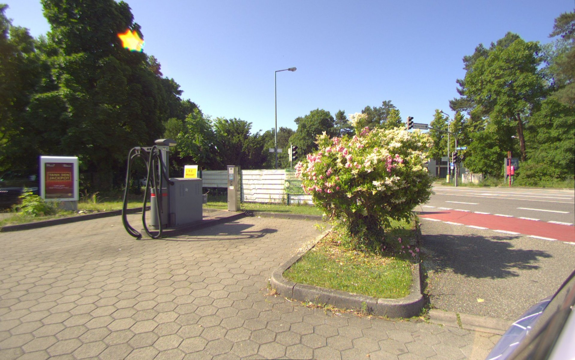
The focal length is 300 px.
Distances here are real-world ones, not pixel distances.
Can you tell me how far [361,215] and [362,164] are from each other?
59.8 inches

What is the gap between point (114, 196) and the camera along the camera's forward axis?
14641 millimetres

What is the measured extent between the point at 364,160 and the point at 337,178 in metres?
0.52

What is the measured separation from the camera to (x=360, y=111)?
17.1 ft

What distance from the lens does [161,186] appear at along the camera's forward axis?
690cm

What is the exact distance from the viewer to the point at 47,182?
9519 mm

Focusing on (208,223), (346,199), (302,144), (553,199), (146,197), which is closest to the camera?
(346,199)

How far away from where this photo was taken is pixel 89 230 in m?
7.20

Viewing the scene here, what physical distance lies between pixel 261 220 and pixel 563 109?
32.7m

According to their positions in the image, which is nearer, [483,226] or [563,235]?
[563,235]

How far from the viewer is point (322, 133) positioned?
19.6 feet

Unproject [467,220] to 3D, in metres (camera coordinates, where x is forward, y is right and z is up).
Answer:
(8.73, 5.41, -1.25)

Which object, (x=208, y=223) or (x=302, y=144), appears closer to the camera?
(x=208, y=223)

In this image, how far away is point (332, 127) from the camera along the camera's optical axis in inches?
2593

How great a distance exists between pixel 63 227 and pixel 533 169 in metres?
36.0

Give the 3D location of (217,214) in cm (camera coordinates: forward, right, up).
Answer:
(889, -197, -108)

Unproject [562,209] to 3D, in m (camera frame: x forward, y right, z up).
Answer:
(9.87, 9.28, -1.04)

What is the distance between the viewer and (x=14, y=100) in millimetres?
13733

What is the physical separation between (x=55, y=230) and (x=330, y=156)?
6.85 metres

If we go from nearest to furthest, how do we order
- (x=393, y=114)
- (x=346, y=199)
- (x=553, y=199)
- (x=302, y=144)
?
(x=346, y=199) < (x=553, y=199) < (x=393, y=114) < (x=302, y=144)

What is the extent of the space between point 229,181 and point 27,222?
5245 mm

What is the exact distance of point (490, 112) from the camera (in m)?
37.4

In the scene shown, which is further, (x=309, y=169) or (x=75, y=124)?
(x=75, y=124)
